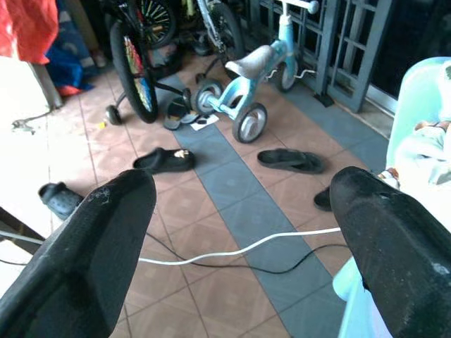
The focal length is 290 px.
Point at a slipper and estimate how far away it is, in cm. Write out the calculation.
Location: (58, 197)
Opposite edges: (49, 208), (66, 188)
Size in the image = √((66 - 49)² + (208 - 188)²) = 26 px
Real size ≈ 9.9 cm
Depth = focal length · real size / size in the image = 290 · 9.9 / 26 = 110.4 cm
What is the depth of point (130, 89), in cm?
117.3
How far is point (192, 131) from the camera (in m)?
1.328
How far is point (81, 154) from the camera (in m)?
1.332
